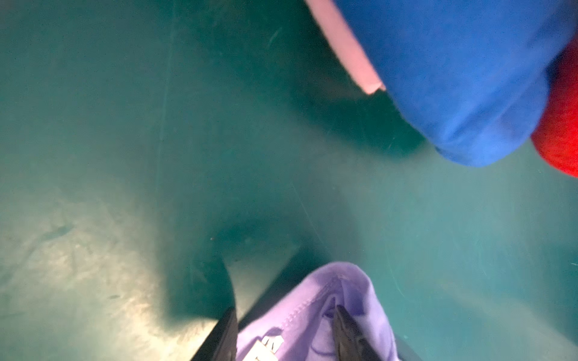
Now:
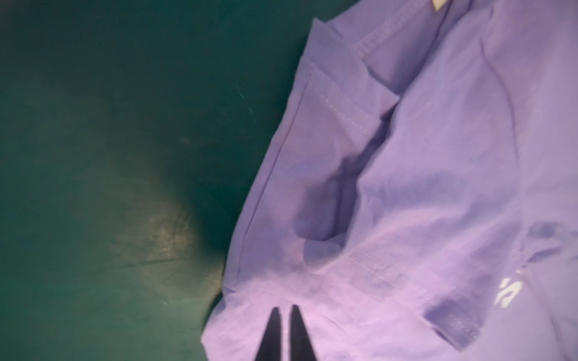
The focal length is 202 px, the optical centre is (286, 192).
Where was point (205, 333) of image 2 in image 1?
out of view
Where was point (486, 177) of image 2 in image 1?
out of view
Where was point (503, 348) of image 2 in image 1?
out of view
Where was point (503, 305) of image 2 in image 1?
out of view
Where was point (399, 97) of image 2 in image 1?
out of view
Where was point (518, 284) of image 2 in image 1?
out of view
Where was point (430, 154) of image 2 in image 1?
out of view
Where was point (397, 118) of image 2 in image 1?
out of view
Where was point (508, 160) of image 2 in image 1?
out of view
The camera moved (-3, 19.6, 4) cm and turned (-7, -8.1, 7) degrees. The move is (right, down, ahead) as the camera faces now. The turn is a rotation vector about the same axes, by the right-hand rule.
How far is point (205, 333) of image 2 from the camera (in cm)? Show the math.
In image 1: out of view, so can't triangulate
Depth by eye ≈ 11.7 cm
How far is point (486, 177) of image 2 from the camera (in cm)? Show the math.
In image 1: out of view, so can't triangulate
Depth by eye ≈ 12.9 cm
